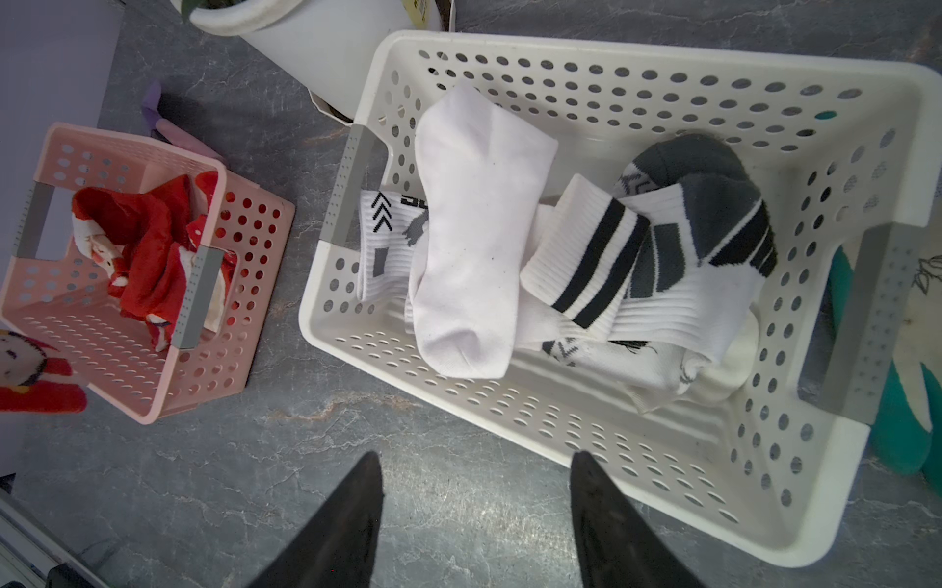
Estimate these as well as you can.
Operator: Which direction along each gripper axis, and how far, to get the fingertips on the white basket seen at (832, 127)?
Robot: Right by 18.9 cm, then up by 8.0 cm, then forward by 13.0 cm.
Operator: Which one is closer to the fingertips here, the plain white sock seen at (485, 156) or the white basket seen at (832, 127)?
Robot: The plain white sock.
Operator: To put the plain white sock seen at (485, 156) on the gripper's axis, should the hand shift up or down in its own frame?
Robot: Up.
